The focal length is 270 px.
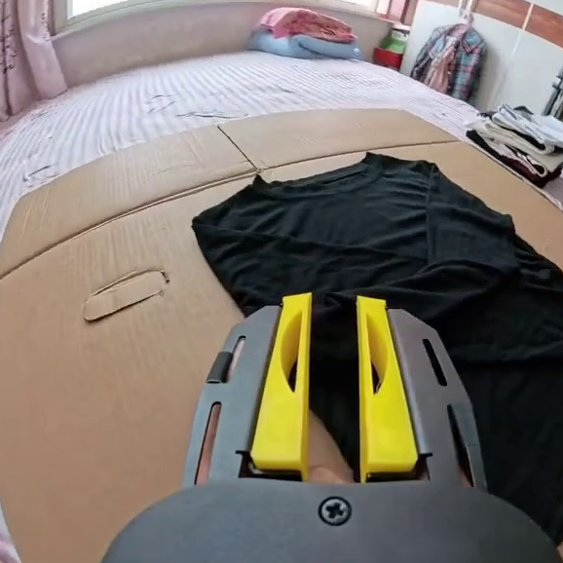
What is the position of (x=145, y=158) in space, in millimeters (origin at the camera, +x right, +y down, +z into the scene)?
(-294, -259, 521)

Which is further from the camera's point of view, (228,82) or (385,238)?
(228,82)

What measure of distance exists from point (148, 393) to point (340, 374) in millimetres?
186

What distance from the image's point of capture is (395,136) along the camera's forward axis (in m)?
0.637

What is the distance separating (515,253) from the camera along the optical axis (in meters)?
0.355

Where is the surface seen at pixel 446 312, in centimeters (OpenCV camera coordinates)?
(18.6, 3.4, 27.2)

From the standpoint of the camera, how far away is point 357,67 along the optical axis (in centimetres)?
142.3

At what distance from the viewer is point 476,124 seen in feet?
2.345

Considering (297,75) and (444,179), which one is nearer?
(444,179)

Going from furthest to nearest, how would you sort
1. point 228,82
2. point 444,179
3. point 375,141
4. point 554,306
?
point 228,82, point 375,141, point 444,179, point 554,306

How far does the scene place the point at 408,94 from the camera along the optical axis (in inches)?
42.77

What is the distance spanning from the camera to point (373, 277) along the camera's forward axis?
314 mm

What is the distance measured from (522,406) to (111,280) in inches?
20.39

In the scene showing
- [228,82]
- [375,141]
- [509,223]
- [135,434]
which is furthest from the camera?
[228,82]

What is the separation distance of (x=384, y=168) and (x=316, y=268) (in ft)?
1.029

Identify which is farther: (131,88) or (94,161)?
(131,88)

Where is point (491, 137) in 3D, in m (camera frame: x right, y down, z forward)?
(0.701, -0.519, 0.693)

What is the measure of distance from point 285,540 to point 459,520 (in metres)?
0.036

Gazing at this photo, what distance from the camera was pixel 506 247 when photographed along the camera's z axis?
358mm

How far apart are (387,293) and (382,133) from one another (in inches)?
21.91

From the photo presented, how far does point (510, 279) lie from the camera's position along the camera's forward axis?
1.021 feet

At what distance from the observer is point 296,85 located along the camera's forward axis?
991 millimetres

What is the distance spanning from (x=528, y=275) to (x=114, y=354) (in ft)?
1.888
